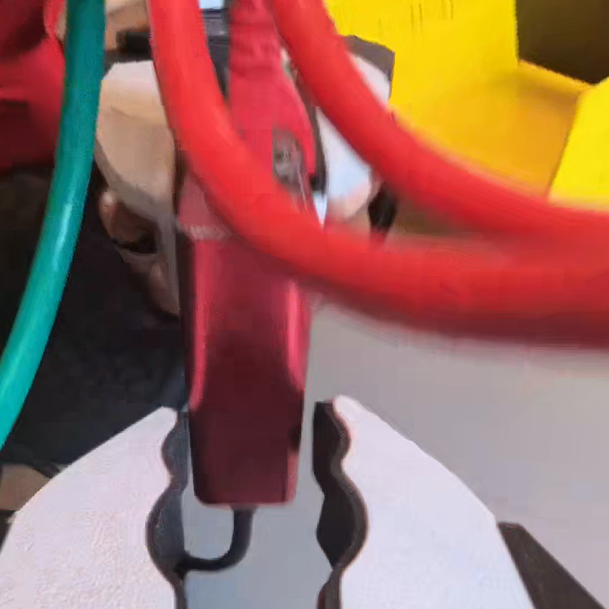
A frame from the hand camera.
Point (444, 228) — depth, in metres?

0.408 m

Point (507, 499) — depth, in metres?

0.253 m

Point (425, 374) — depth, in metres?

0.317 m

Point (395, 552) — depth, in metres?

0.083 m

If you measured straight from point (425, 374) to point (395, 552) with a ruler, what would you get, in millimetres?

239 mm

